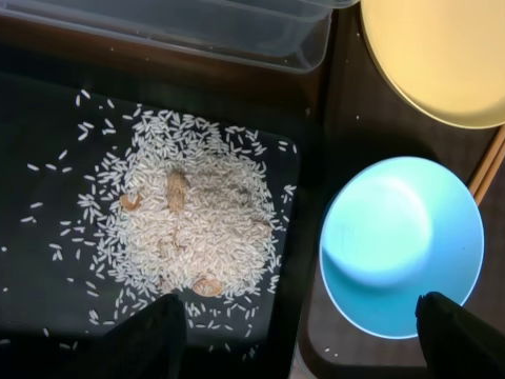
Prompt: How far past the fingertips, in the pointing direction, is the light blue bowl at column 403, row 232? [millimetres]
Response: 155 mm

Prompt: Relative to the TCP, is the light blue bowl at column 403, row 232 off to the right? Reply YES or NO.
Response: YES

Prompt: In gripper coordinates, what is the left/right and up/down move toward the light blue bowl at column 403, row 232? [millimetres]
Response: 82 mm right and 75 mm down

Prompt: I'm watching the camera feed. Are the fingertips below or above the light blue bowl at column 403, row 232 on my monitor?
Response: below

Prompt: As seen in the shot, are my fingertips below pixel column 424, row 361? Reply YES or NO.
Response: NO

